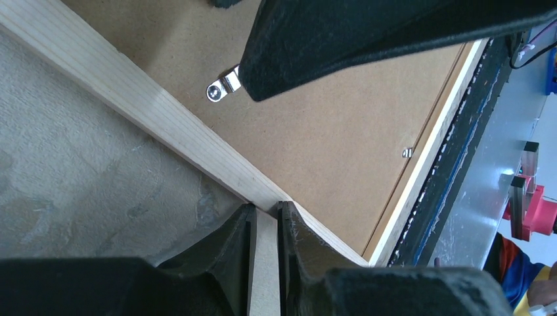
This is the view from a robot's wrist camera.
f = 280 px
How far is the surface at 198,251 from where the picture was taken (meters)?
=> The surface at 198,251 sits about 0.083 meters away.
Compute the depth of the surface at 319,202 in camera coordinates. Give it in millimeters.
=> About 187 millimeters from the camera.
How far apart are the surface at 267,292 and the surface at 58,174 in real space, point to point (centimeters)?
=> I'd say 13.9 centimeters.
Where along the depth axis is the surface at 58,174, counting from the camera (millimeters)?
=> About 97 millimeters.
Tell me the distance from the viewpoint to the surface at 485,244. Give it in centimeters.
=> About 67.1 centimeters from the camera.
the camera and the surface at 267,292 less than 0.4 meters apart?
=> Yes.
